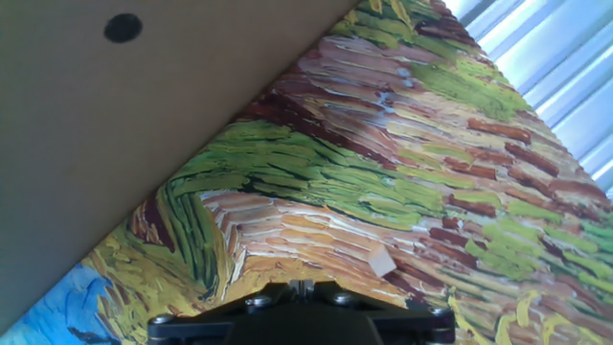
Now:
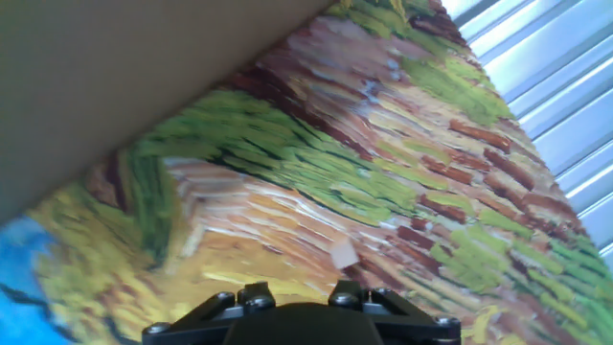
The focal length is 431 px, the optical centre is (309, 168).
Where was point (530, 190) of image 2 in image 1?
[555, 176]
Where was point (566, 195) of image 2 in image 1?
[592, 177]
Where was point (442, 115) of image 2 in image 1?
[460, 116]
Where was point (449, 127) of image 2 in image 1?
[468, 127]
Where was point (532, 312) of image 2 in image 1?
[572, 292]
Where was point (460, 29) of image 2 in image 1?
[466, 28]
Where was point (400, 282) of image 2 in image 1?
[440, 280]
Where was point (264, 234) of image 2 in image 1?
[303, 251]
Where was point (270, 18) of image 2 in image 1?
[279, 49]
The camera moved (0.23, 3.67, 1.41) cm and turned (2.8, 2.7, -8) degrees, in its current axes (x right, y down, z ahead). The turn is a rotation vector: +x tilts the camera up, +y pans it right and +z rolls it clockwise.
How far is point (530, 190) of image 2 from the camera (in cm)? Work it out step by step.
In image 1: (555, 176)
Lens distortion: small
Without the rotation = (555, 176) rotated by (-2.8, -2.7, 8) degrees = (525, 229)
Parallax in y = 229 − 190 = 39 px
Pixels from centre = 229 − 168 = 61 px
Depth = (focal length × move down − pixels from centre × move ahead) ÷ parallax = (431 × 3.67 − 61 × 1.41) ÷ 39 = (1581.77 − 86.01) ÷ 39 = 1495.76 ÷ 39 = 38.4 cm
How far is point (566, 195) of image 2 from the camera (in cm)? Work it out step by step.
In image 1: (592, 177)
Lens distortion: small
Without the rotation = (592, 177) rotated by (-2.8, -2.7, 8) degrees = (560, 234)
Parallax in y = 234 − 195 = 39 px
Pixels from centre = 234 − 168 = 66 px
Depth = (focal length × move down − pixels from centre × move ahead) ÷ parallax = (431 × 3.67 − 66 × 1.41) ÷ 39 = (1581.77 − 93.06) ÷ 39 = 1488.71 ÷ 39 = 38.2 cm
